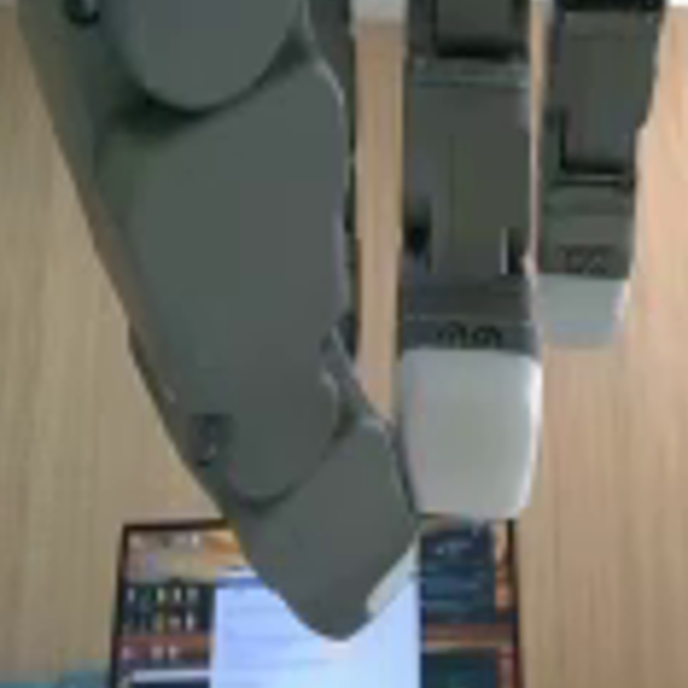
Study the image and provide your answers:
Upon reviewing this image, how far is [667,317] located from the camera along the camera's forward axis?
8.754 ft

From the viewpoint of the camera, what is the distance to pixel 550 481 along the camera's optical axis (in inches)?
99.06

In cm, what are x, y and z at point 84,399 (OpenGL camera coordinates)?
(-83.4, -13.1, -271.3)

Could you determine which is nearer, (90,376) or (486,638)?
(486,638)

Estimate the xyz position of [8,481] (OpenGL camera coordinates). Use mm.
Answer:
(-1045, -319, -2663)

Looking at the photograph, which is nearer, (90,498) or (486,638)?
(486,638)

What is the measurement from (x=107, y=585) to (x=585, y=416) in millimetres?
1561

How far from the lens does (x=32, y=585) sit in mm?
2604

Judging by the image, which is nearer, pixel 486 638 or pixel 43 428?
pixel 486 638

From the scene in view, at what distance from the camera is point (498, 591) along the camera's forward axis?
1.059m

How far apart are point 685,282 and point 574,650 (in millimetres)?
1034

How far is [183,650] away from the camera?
3.547ft

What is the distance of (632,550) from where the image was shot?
8.229 ft

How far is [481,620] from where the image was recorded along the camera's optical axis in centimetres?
105.1

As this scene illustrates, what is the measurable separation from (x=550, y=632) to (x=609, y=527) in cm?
31.7

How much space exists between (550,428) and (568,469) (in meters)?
0.112

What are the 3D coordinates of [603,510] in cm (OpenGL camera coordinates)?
(83.2, -40.2, -251.9)

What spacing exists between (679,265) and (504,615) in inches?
78.26

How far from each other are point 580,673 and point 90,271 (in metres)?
1.862

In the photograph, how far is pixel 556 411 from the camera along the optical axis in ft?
8.389

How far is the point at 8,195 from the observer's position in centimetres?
280.4
